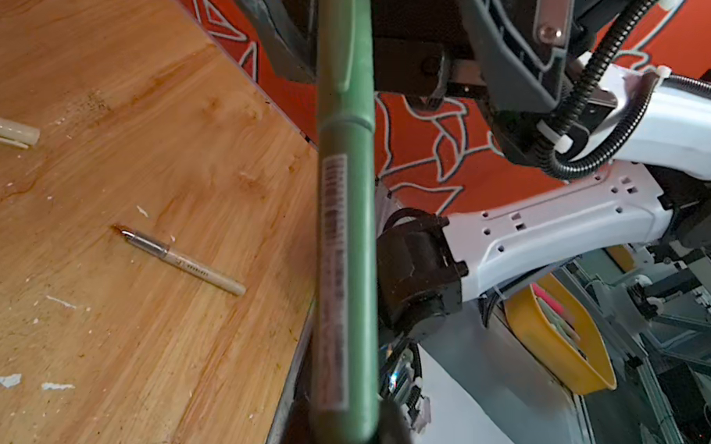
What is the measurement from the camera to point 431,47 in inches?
7.76

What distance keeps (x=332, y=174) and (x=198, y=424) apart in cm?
34.3

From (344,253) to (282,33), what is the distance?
10.8 centimetres

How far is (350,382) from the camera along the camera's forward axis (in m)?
0.09

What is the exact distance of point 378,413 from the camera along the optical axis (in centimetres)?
9.2

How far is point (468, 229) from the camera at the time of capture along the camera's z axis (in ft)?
1.60

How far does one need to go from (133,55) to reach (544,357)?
767mm

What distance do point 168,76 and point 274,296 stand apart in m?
0.25

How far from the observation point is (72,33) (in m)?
0.48

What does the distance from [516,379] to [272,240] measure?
0.47m

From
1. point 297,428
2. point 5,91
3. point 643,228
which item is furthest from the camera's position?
point 643,228

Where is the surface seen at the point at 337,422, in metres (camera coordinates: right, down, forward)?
(-0.003, 0.028, 0.088)

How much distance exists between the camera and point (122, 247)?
41.3 cm

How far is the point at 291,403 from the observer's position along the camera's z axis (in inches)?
18.76

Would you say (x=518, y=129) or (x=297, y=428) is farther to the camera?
(x=518, y=129)

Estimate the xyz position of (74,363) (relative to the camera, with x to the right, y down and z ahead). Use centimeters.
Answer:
(-17.8, 8.0, 34.7)

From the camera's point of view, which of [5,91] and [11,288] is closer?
[11,288]

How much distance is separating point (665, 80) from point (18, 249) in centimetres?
46.0

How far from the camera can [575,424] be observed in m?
0.91

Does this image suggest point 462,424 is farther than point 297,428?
Yes

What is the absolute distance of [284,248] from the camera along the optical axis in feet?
1.85

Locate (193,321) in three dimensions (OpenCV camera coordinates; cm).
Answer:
(-12.9, 7.0, 43.1)

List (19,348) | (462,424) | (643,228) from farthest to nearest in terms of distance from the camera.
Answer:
(462,424) → (643,228) → (19,348)
